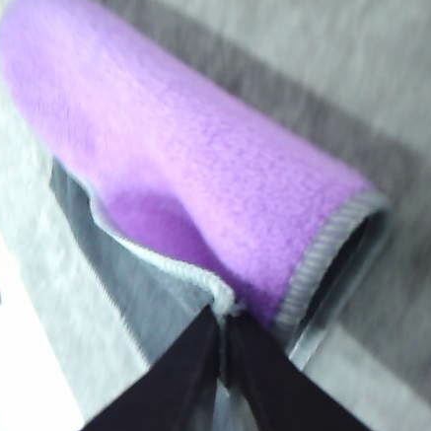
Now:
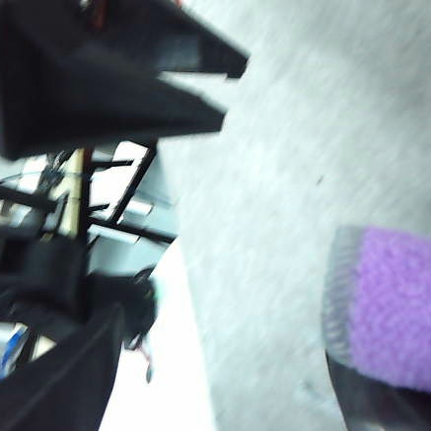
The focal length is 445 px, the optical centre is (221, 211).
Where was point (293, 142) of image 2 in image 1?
[2, 81]
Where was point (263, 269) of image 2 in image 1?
[16, 179]
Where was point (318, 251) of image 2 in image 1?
[28, 149]
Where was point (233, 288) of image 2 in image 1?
[10, 203]
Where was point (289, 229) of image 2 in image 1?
[16, 143]
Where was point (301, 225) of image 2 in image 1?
[19, 137]
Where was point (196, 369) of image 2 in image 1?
[14, 271]
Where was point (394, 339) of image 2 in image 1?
moved
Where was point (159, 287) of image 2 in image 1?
out of view
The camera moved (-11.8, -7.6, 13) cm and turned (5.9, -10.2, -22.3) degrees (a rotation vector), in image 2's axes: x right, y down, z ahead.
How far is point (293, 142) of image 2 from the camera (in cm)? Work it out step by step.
Same point in image 1: (2, 81)
Lens distortion: small
Corrected for the turn = (2, 81) rotated by (-5.9, 10.2, 22.3) degrees = (147, 82)
Parallax in x = 147 - 293 = -146 px
Pixels from centre = 147 - 221 = -74 px
Depth = (focal length * move right - pixels from centre * move ahead) / parallax = (445 * (-11.8) - (-74) * 13) / (-146) = (-5251 - (-962)) / (-146) = -4289 / (-146) = 29.4 cm
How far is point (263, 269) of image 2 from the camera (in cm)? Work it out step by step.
Same point in image 1: (16, 179)
Lens distortion: small
Corrected for the turn = (16, 179) rotated by (-5.9, 10.2, 22.3) degrees = (122, 169)
Parallax in x = 122 - 263 = -141 px
Pixels from centre = 122 - 221 = -99 px
Depth = (focal length * move right - pixels from centre * move ahead) / parallax = (445 * (-11.8) - (-99) * 13) / (-141) = (-5251 - (-1287)) / (-141) = -3964 / (-141) = 28.1 cm
